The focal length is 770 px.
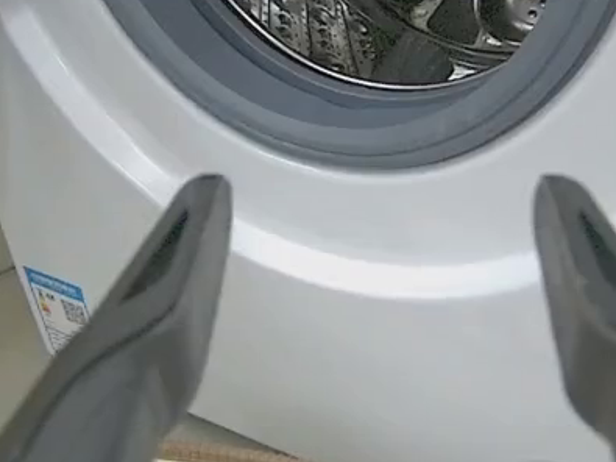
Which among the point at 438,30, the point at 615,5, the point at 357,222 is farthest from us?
the point at 438,30

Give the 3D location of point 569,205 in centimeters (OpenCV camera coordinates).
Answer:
(3.4, -0.3, 9.7)

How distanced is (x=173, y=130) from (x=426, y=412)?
252mm

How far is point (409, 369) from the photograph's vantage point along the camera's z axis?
0.500m

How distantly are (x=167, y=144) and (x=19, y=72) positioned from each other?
0.380 ft

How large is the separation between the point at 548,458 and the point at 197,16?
0.363 m

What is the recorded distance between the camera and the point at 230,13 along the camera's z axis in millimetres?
536

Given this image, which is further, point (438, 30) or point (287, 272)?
point (438, 30)

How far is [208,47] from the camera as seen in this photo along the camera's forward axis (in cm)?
49.6

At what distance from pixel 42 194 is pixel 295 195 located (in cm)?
22.5

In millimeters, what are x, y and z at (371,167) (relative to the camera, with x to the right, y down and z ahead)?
(38, -38, 449)

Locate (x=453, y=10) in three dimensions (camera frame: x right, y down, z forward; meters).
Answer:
(0.150, -0.227, 0.762)

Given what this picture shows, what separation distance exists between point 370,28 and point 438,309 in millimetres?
416

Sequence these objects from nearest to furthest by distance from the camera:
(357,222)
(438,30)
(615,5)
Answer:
(615,5)
(357,222)
(438,30)

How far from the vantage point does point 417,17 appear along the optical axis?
0.787 m

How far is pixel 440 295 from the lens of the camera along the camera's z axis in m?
0.452

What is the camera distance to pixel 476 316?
44.6cm

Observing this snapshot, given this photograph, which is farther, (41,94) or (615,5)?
(41,94)

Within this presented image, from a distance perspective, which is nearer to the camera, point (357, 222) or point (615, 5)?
point (615, 5)

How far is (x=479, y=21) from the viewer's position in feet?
2.468

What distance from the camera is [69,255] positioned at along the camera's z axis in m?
0.635

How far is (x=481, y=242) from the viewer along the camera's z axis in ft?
1.424

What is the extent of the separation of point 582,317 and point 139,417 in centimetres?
4.9
